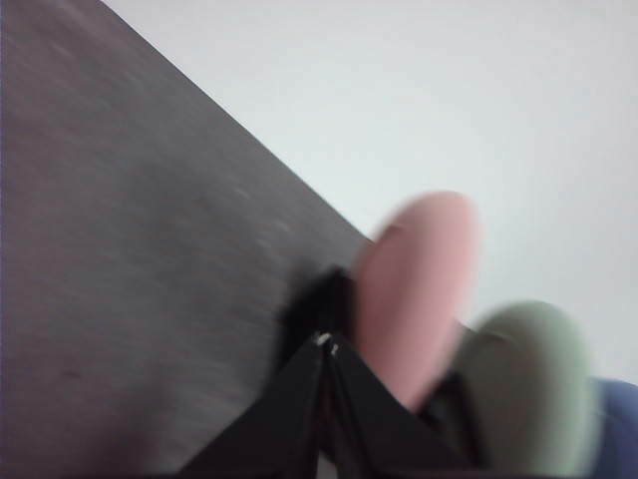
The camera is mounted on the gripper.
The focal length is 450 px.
the pink plate at pixel <413, 290> offset from gripper (L/R) ... 5.2 centimeters right.
the green plate at pixel <527, 385> horizontal side vs hand ... Right.
gripper approach distance the pink plate at pixel <413, 290> ... 14.5 centimeters.
remaining TCP advance to the green plate at pixel <527, 385> ... 18.3 centimeters.
